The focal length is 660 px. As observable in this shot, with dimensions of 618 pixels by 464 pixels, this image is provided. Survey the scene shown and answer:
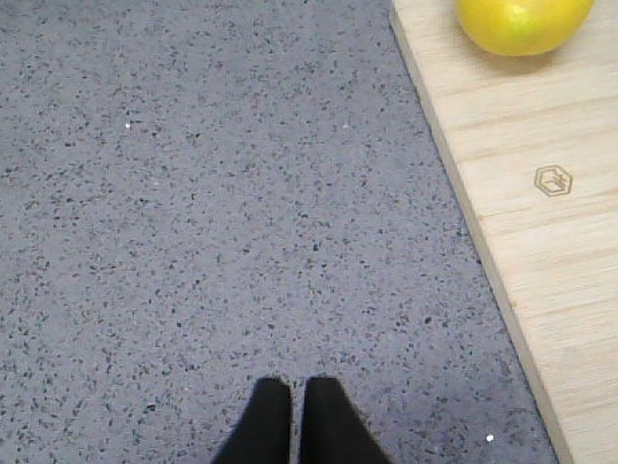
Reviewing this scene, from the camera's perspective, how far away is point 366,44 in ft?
1.222

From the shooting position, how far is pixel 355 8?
0.385m

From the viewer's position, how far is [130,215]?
1.061 ft

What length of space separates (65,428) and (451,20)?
27.4 centimetres

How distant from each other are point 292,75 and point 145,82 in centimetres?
8.1

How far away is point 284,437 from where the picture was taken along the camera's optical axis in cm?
9.3

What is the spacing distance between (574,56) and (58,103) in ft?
0.889

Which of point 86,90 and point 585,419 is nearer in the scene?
point 585,419

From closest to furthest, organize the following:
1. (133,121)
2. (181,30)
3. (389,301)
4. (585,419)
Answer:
(585,419)
(389,301)
(133,121)
(181,30)

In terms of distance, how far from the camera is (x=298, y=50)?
0.371 m

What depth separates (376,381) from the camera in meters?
0.284

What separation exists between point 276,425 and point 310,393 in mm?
14

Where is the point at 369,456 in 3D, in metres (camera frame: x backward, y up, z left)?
(-0.086, -0.029, -0.008)

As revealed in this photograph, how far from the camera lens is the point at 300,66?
0.366 m

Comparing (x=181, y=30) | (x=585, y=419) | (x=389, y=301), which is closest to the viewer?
(x=585, y=419)

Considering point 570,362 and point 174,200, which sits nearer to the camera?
point 570,362

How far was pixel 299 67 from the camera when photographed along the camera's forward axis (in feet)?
1.199

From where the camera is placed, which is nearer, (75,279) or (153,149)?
(75,279)

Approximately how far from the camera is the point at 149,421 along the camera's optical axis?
27.7 cm

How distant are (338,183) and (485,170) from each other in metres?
0.071

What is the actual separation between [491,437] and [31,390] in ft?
0.639

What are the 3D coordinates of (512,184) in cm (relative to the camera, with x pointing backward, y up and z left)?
(-30.8, 2.2, -9.4)

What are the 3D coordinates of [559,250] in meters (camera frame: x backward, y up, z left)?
(-0.292, -0.008, -0.110)
